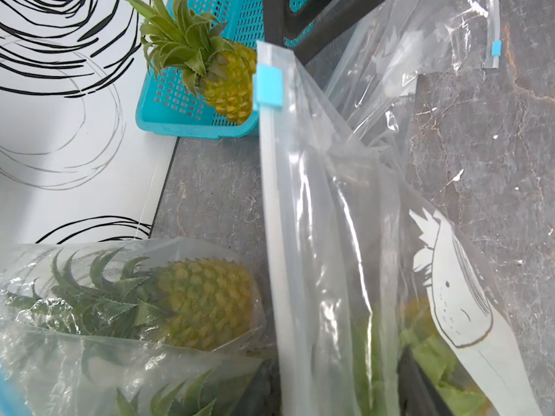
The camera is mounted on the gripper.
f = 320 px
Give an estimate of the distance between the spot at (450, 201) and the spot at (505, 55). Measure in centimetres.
Roughly 17 cm.
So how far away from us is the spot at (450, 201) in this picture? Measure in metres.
Looks like 0.33 m.
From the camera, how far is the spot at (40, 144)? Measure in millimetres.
It's roughly 551 mm from the lens.
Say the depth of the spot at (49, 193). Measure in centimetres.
It's 57 cm away.
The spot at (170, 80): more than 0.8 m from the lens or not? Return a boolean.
False
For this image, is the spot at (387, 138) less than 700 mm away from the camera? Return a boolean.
True
